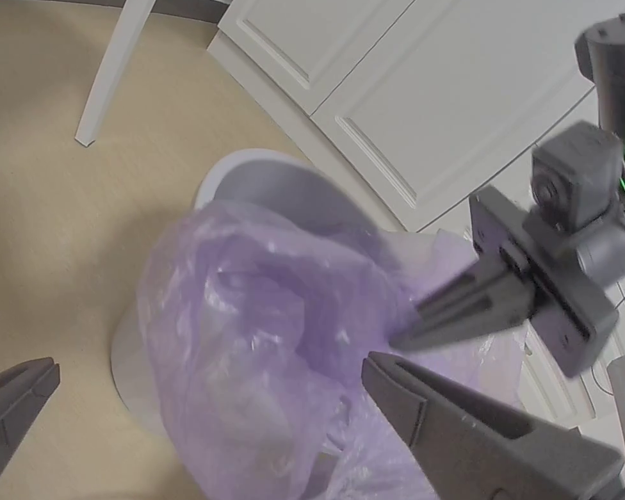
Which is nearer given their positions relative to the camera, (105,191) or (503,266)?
(503,266)

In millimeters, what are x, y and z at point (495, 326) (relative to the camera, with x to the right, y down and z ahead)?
(90, 38, 162)

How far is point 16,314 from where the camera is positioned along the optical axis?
0.25 meters

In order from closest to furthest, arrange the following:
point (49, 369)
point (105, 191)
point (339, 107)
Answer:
point (49, 369), point (105, 191), point (339, 107)

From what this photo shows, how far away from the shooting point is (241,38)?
799 millimetres

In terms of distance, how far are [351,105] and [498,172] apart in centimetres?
37.3

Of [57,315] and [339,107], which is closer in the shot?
[57,315]

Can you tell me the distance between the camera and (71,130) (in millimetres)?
392

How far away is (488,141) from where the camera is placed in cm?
71.0

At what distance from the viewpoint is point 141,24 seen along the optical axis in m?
0.30

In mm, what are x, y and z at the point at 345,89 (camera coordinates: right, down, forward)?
(96, -383, 772)

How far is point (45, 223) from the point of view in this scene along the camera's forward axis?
1.015ft

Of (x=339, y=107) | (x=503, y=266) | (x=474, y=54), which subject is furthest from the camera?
(x=339, y=107)

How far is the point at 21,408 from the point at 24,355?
282 millimetres

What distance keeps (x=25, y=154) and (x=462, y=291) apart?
49.8cm

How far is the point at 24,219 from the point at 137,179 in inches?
7.43

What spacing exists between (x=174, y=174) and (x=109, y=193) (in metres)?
0.14

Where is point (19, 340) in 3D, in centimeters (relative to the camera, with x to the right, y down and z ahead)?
(-27.6, 10.3, 24.2)

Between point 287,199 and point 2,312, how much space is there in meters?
0.31

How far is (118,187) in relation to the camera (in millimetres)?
415

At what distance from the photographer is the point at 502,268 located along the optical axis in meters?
0.17

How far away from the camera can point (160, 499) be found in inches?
10.98

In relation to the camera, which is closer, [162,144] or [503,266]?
[503,266]
